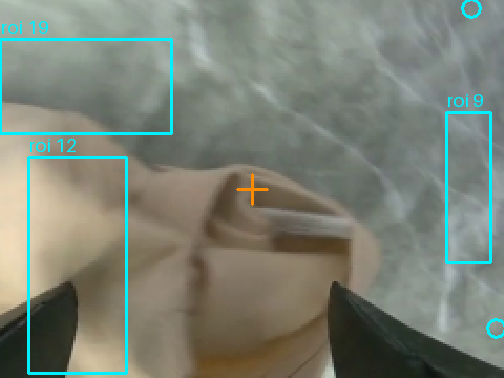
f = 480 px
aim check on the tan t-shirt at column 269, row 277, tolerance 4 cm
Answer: Yep.
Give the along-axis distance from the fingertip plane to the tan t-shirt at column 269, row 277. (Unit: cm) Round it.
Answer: 2 cm.
